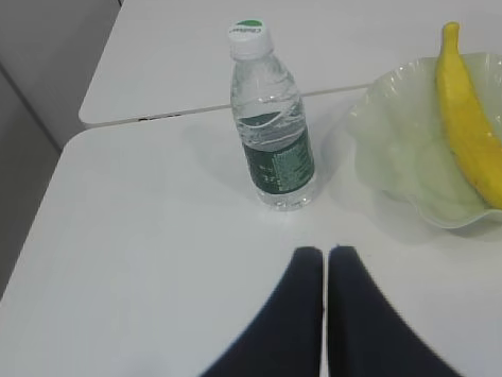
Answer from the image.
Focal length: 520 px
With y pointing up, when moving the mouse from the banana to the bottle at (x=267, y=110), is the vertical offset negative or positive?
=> Positive.
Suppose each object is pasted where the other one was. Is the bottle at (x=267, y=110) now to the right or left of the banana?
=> Right.
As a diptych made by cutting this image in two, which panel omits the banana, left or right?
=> Left.
